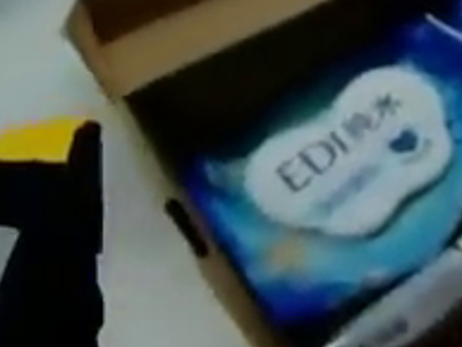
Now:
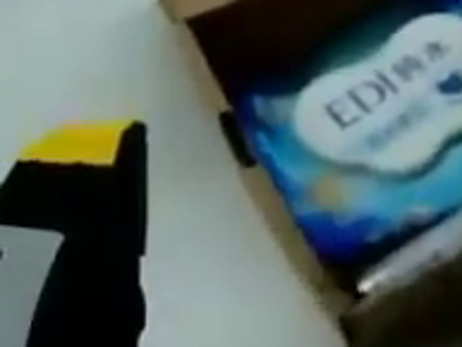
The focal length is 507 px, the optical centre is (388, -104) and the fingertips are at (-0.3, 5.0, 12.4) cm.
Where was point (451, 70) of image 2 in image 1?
[403, 127]
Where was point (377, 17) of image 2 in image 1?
[324, 74]
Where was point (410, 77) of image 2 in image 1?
[361, 136]
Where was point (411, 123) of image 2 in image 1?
[365, 184]
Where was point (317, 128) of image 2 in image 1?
[269, 192]
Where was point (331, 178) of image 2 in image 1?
[286, 243]
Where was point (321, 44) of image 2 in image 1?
[269, 105]
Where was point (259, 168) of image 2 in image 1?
[211, 251]
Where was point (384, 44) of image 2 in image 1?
[333, 101]
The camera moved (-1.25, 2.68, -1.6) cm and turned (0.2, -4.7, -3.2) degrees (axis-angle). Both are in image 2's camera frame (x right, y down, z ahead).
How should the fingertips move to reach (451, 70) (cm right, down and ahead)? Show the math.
In image 1: (403, 127)
Lens distortion: too large to triangulate
Estimated depth ≈ 25.3 cm
Right of the camera ≈ 3.3 cm
Down from the camera ≈ 9.1 cm
Offset = (right, down, depth) - fingertips = (3.3, 9.1, 25.3) - (-0.3, 5.0, 12.4) = (3.6, 4.1, 12.9) cm
Between the fingers? no
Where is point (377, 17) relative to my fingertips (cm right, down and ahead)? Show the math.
In image 1: (324, 74)
Lens distortion: too large to triangulate
Estimated depth ≈ 28.7 cm
Right of the camera ≈ -0.7 cm
Down from the camera ≈ 7.0 cm
Offset = (right, down, depth) - fingertips = (-0.7, 7.0, 28.7) - (-0.3, 5.0, 12.4) = (-0.4, 2.0, 16.3) cm
Between the fingers? no
